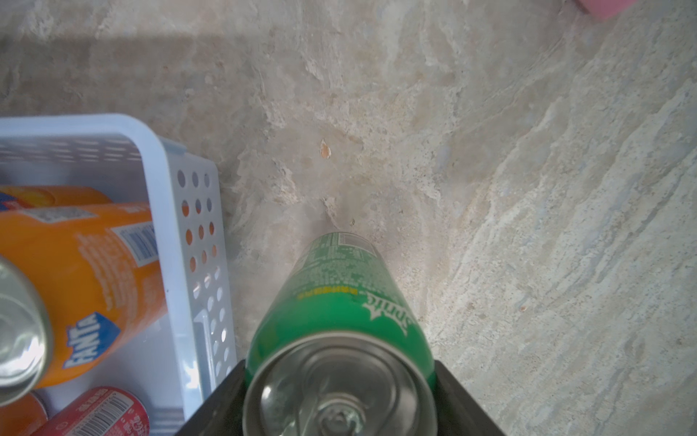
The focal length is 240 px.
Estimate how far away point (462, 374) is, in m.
0.21
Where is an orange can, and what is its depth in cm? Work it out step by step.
Pixel: (81, 279)
Opposite edges: (74, 206), (84, 372)
Size in pixels = sqrt((84 - 74)**2 + (372 - 206)**2) = 166 px
Physical size ~ 6.4 cm
Distance = focal length * physical size / size in pixels = 240 * 6.4 / 166 = 9.3 cm
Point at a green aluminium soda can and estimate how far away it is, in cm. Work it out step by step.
Pixel: (342, 376)
Opposite edges: (255, 334), (423, 334)
Size in pixels = 423 - 255 = 168 px
Physical size ~ 5.2 cm
Distance = focal length * physical size / size in pixels = 240 * 5.2 / 168 = 7.4 cm
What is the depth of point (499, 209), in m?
0.19
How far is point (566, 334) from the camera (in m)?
0.21
